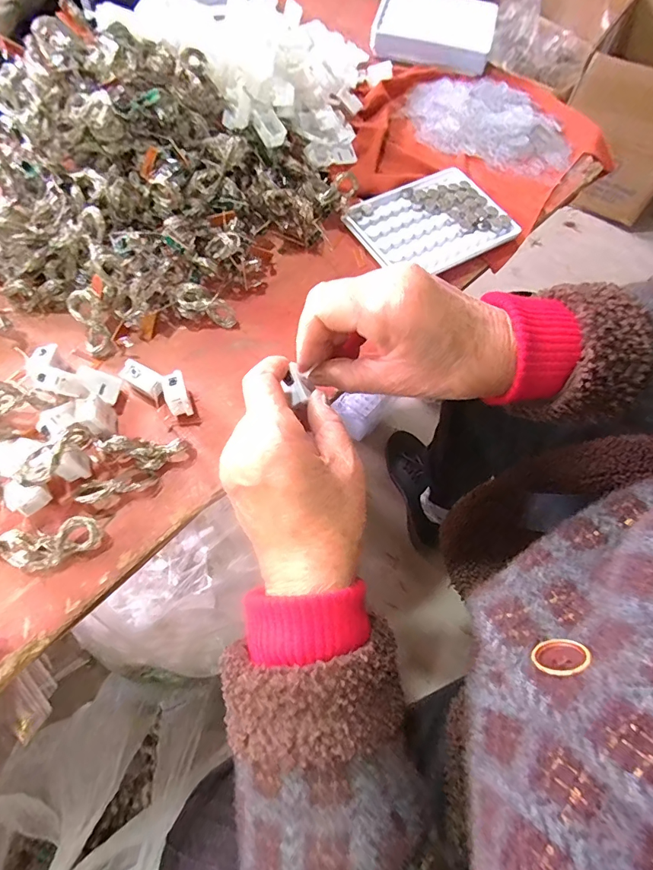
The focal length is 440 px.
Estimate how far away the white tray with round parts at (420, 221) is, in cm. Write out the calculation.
Edges: (341, 218), (520, 232)
Real size ≈ 15.5 cm
Apparent size = √((520 − 341)² + (232 − 218)²) = 180 px
Distance = focal length × real size ÷ apparent size = 440 × 15.5 ÷ 180 = 37.9 cm
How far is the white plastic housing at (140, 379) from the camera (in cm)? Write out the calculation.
Edges: (122, 368), (162, 392)
Real size ≈ 3.2 cm
Apparent size = √((162 − 122)² + (392 − 368)²) = 47 px
Distance = focal length × real size ÷ apparent size = 440 × 3.2 ÷ 47 = 30.0 cm
